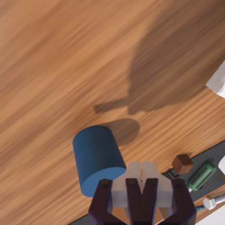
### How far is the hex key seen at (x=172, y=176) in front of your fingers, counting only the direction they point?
4.5 inches

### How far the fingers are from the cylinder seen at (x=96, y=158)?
1.4 inches

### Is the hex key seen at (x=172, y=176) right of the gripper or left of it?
right

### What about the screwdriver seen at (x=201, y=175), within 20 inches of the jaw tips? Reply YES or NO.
YES

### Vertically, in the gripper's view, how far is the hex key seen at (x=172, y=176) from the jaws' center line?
down by 4.6 inches

